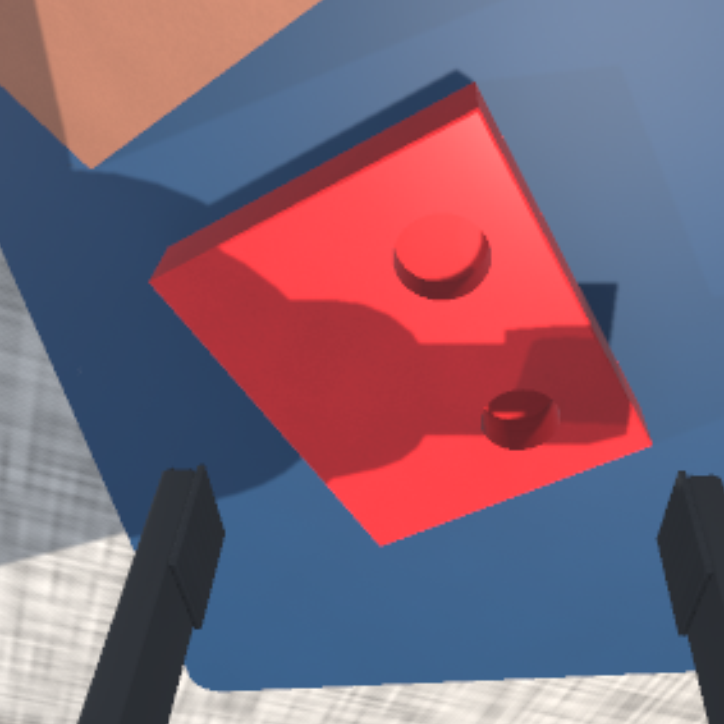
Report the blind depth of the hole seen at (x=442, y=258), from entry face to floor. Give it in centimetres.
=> about 0.7cm
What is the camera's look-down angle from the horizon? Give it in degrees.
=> about 53°
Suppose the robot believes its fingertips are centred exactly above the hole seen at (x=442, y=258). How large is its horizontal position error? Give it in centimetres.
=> about 2.9cm
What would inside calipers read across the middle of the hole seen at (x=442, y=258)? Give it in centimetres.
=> about 1.8cm
